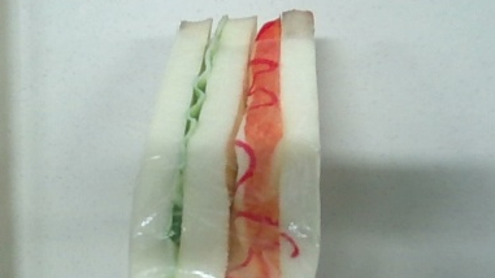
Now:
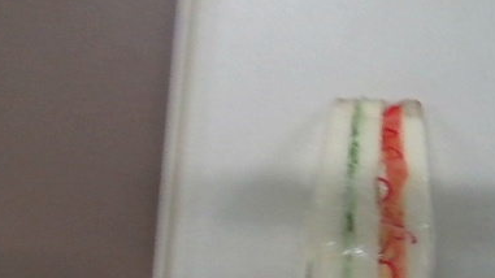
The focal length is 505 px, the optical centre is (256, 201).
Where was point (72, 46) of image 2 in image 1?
out of view
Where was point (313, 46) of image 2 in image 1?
out of view
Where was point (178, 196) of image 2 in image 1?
[8, 165]
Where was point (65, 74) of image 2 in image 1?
out of view
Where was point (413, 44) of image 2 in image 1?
out of view
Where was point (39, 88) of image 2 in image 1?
out of view
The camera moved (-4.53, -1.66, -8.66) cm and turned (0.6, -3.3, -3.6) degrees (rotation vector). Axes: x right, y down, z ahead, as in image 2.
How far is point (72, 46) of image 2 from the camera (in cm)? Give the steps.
Same point in image 1: out of view, so can't triangulate
Depth by eye ≈ 29.7 cm
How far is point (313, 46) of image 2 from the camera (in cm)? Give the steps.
Same point in image 1: out of view, so can't triangulate
Depth by eye ≈ 28.2 cm
